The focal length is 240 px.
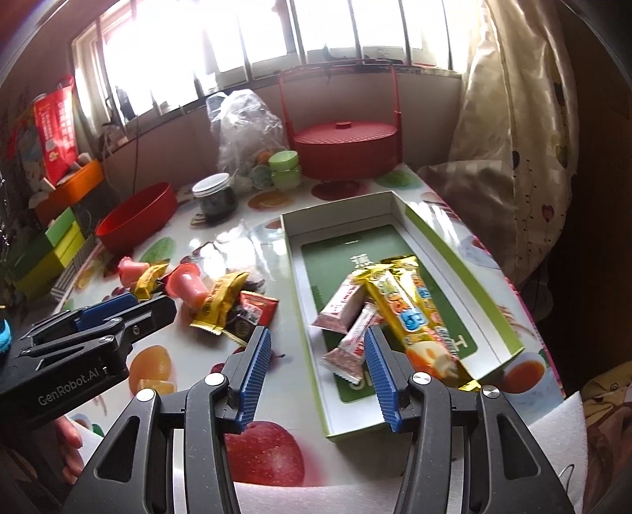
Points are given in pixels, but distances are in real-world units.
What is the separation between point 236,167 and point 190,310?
29.7cm

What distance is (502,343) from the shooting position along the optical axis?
0.14 metres

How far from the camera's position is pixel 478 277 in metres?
0.21

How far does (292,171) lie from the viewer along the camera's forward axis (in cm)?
39.3

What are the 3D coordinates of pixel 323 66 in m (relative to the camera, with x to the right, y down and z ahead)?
(0.020, -0.495, 0.441)

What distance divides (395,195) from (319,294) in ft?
0.53

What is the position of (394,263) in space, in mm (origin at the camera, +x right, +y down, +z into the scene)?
(71, -4, 213)

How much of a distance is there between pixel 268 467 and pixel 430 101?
2.582ft

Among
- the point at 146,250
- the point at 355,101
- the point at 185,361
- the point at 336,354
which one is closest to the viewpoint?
the point at 336,354

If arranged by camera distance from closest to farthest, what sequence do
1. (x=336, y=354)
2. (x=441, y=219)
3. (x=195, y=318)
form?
(x=336, y=354), (x=195, y=318), (x=441, y=219)

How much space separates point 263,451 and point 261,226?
286 mm

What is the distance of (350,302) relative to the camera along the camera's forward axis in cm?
19.9

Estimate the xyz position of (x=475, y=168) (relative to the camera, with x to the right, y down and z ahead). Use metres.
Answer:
(0.385, -0.241, 0.453)

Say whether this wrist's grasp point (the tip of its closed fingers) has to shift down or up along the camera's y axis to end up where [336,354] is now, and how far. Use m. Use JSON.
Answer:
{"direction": "down", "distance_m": 0.027}

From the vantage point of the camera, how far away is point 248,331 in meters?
0.19

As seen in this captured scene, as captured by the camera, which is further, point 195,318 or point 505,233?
point 505,233

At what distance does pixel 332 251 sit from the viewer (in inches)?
10.86

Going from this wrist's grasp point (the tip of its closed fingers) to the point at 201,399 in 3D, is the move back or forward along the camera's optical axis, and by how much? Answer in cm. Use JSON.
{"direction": "back", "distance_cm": 6.8}

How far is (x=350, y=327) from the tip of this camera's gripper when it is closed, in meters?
0.07

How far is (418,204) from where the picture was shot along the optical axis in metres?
0.32

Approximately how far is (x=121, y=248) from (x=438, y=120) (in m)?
0.84

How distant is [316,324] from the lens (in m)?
0.20

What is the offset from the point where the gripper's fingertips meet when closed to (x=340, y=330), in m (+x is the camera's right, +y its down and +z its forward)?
(0.019, 0.011, 0.055)

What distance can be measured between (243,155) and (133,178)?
44.9 centimetres

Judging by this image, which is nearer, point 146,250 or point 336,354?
point 336,354

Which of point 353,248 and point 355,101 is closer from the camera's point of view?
point 353,248

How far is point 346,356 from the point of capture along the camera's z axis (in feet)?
0.55
